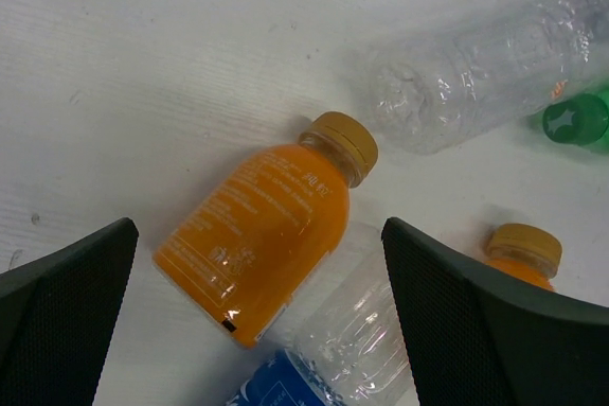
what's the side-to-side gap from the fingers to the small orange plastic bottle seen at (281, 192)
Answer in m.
0.010 m to the right.
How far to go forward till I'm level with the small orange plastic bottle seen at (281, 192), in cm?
Approximately 3.5 cm.
